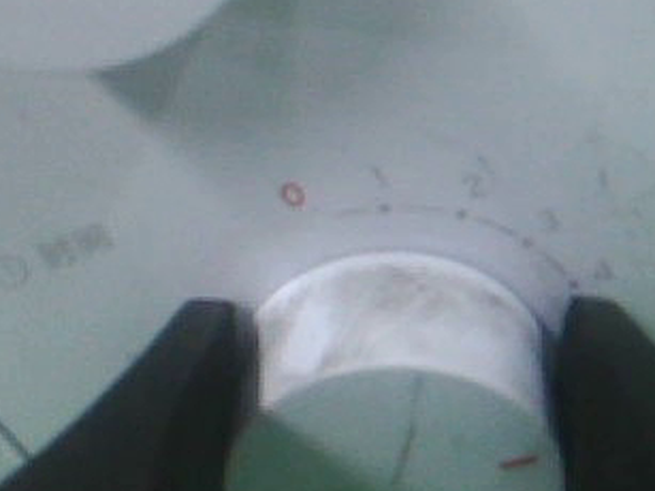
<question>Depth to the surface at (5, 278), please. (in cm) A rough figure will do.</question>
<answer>About 12 cm.</answer>
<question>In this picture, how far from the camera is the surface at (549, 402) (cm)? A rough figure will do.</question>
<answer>About 11 cm.</answer>
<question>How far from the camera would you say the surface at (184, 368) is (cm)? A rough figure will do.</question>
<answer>About 10 cm.</answer>
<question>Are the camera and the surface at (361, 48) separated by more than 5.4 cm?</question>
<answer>Yes.</answer>
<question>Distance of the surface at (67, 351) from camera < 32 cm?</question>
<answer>Yes.</answer>
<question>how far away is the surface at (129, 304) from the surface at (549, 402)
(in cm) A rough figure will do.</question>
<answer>About 5 cm.</answer>
